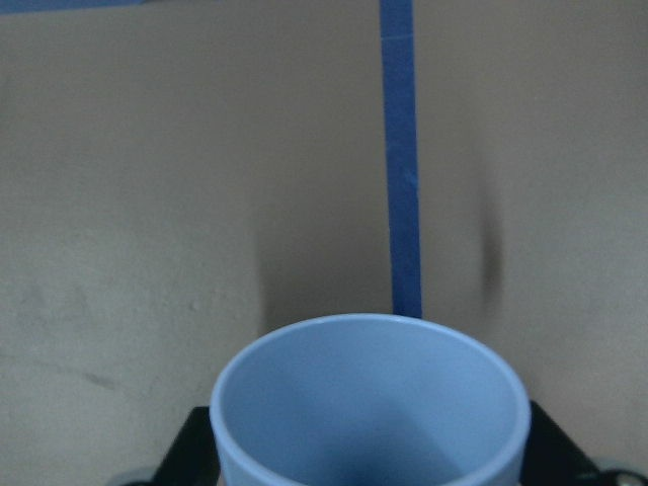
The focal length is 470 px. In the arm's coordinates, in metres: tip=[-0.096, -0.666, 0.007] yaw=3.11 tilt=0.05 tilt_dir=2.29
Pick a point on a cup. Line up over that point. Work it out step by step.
Cup: pixel (347, 399)
Going straight down, the gripper lands at: (361, 413)
Gap right in the image ~ -0.004 m
Gap up in the image ~ 0.009 m
Image right, in the arm's axes = (cos(yaw), sin(yaw)) = (cos(3.11), sin(3.11)) = (-1.000, 0.032)
Image up, in the arm's axes = (-sin(yaw), cos(yaw)) = (-0.032, -1.000)
Move = gap right * image right + gap up * image up = -0.004 * (-1.000, 0.032) + 0.009 * (-0.032, -1.000) = (0.004, -0.009) m
Goal = tip + move = (-0.096, -0.666) + (0.004, -0.009) = (-0.092, -0.675) m
Distance to move = sqrt(0.004**2 + (-0.009)**2) = 0.010 m
Lined up before moving (within 0.02 m)? 0.010 < 0.02, so yes
